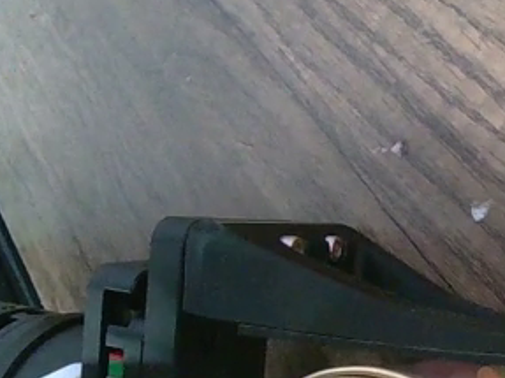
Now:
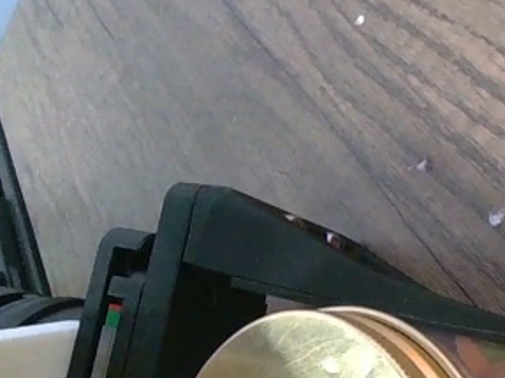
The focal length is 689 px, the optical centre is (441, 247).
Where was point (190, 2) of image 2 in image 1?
out of view
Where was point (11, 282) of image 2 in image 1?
out of view
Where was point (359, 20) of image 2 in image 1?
out of view
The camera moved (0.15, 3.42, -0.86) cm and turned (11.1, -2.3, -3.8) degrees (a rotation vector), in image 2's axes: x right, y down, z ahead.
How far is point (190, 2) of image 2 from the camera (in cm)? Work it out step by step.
In image 1: out of view, so can't triangulate
Estimated depth ≈ 32.8 cm
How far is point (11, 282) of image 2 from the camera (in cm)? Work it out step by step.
In image 1: out of view, so can't triangulate
Estimated depth ≈ 38.2 cm
